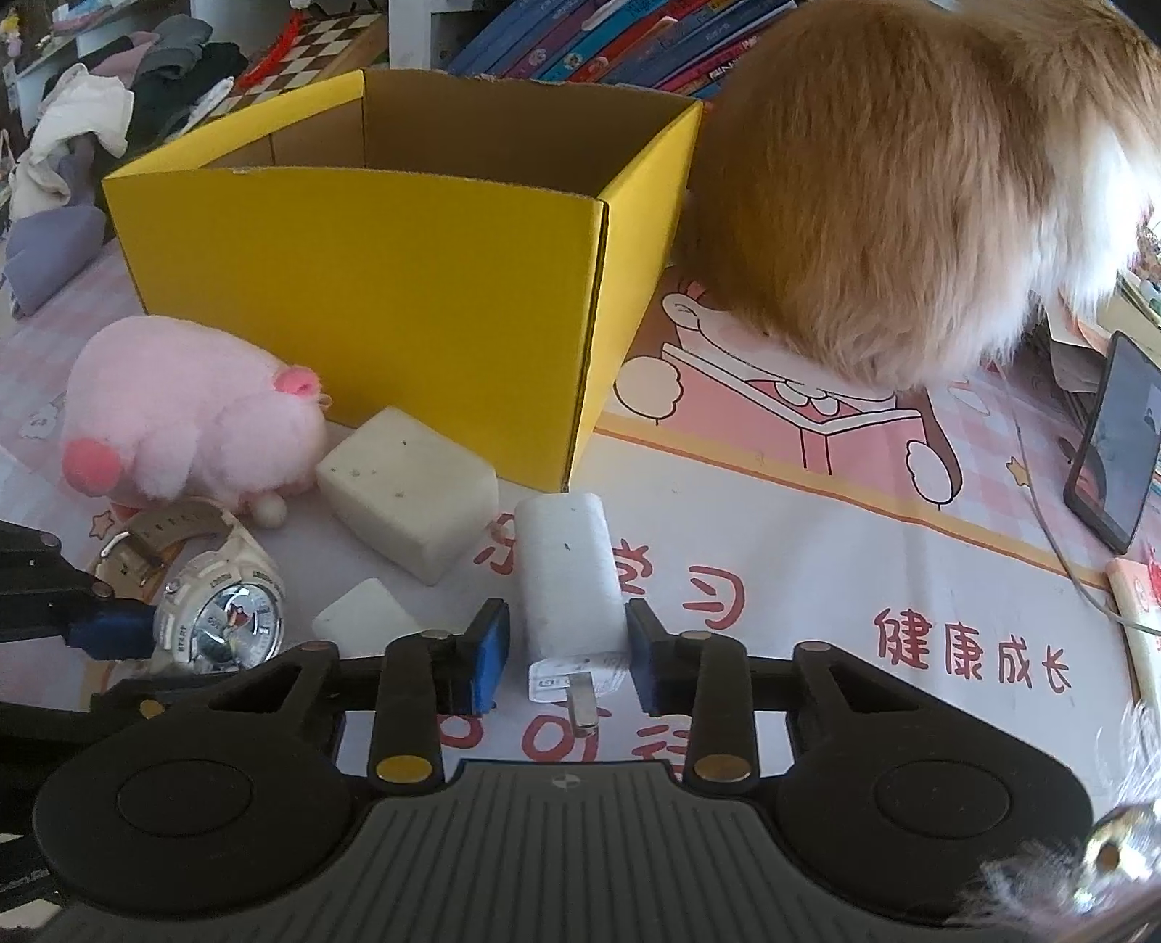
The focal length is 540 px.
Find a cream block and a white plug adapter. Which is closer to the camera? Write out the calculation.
Cream block: at (407, 486), depth ≈ 17.3 cm
White plug adapter: at (570, 580), depth ≈ 12.8 cm
Comparison: 12.8 < 17.3
Closer to the camera: white plug adapter
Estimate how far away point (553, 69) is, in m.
0.456
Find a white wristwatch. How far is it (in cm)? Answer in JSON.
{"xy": [217, 617], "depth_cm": 12.9}
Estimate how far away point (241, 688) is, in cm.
7.0
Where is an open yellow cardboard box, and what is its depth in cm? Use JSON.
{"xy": [407, 289], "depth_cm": 15.0}
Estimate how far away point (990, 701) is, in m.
0.161
